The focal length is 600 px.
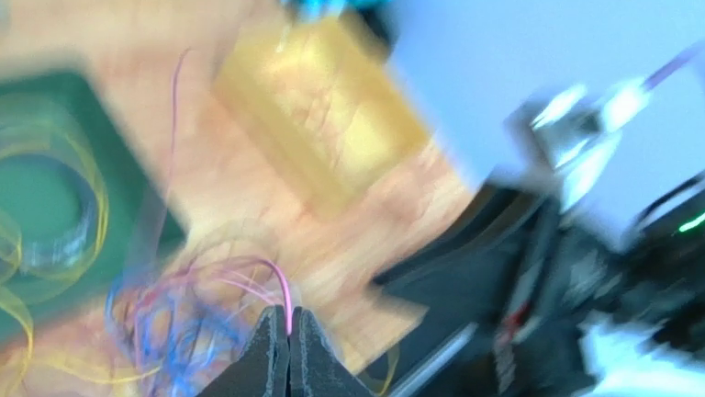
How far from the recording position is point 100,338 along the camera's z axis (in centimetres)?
43.7

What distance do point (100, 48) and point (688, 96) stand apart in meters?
0.637

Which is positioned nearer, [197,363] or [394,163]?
[197,363]

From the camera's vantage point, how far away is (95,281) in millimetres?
457

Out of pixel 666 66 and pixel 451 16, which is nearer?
pixel 666 66

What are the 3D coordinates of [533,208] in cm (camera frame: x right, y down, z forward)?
(11.1, 0.7, 38.4)

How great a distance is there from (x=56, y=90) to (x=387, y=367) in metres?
0.401

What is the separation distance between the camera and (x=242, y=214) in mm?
583

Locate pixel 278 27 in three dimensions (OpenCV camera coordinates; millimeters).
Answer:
(-96, -216, 772)

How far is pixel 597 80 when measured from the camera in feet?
2.508

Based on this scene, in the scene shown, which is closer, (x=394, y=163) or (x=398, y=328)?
(x=398, y=328)

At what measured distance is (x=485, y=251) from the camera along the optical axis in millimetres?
383

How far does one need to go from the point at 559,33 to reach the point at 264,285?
1.605 feet

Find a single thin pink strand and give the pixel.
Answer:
[286,304]

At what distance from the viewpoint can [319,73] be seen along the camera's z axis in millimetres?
766

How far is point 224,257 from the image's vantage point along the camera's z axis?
1.783 feet

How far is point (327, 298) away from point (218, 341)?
136 millimetres

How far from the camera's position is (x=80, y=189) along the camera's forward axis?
1.582 ft
